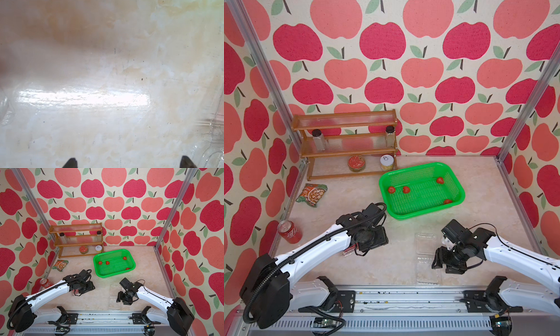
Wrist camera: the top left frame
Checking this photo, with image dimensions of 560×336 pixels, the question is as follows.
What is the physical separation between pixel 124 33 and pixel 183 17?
65mm

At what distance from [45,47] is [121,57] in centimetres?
6.6

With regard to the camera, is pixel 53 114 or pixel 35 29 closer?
pixel 35 29

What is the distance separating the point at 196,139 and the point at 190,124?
3.2 cm

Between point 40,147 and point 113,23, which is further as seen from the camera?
point 40,147

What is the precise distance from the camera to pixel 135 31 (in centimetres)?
14.9

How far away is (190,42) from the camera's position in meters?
0.168

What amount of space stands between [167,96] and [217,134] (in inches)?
4.84

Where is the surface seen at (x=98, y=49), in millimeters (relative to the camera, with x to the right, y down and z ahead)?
(-12, -30, 147)

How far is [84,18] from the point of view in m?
0.135

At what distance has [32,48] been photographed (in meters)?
0.134

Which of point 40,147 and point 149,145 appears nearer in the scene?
point 40,147

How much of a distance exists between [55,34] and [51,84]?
40mm

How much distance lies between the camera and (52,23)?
0.131 meters

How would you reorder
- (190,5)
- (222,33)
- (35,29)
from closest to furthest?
1. (35,29)
2. (190,5)
3. (222,33)

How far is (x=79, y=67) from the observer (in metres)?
0.149

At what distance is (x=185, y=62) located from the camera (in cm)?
17.6

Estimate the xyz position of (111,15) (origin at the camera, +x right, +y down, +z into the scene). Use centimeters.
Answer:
(0.0, -5.7, 13.9)

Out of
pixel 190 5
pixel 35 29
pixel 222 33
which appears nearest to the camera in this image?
pixel 35 29

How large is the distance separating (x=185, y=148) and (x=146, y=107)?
0.099 m

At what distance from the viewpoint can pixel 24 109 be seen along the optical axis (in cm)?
15.0

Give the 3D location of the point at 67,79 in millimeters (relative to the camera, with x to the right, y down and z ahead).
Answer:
(-39, -5, 150)

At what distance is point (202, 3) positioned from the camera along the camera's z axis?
0.509 ft
